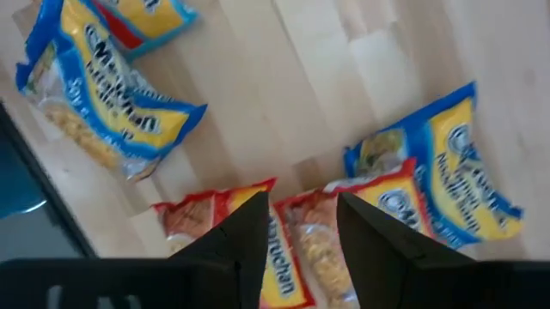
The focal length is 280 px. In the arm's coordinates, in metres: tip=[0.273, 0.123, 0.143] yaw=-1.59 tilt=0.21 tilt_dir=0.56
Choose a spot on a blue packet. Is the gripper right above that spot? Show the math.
Blue packet: at (125, 121)
Spot straight below the gripper: (307, 146)
Error right in the image ≈ -0.134 m
Error up in the image ≈ 0.025 m
Image right, in the arm's axes = (cos(yaw), sin(yaw)) = (cos(-1.59), sin(-1.59)) = (-0.019, -1.000)
Image up, in the arm's axes = (-sin(yaw), cos(yaw)) = (1.000, -0.019)
Move = error right · image right + error up · image up = -0.134 · (-0.019, -1.000) + 0.025 · (1.000, -0.019) = (0.028, 0.134) m
Target = tip + move = (0.273, 0.123) + (0.028, 0.134) = (0.301, 0.257) m
Length of the move = √(0.028² + 0.134²) = 0.137 m
Lined up (within 0.02 m)? 0.137 ≥ 0.02, so no
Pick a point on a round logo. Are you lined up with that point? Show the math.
Round logo: at (459, 141)
Spot straight below the gripper: (307, 146)
Error right in the image ≈ 0.112 m
Error up in the image ≈ 0.012 m
Image right, in the arm's axes = (cos(yaw), sin(yaw)) = (cos(-1.59), sin(-1.59)) = (-0.019, -1.000)
Image up, in the arm's axes = (-sin(yaw), cos(yaw)) = (1.000, -0.019)
Move = error right · image right + error up · image up = 0.112 · (-0.019, -1.000) + 0.012 · (1.000, -0.019) = (0.010, -0.112) m
Target = tip + move = (0.273, 0.123) + (0.010, -0.112) = (0.283, 0.011) m
Length of the move = √(0.010² + (-0.112)²) = 0.112 m
Lined up (within 0.02 m)? 0.112 ≥ 0.02, so no
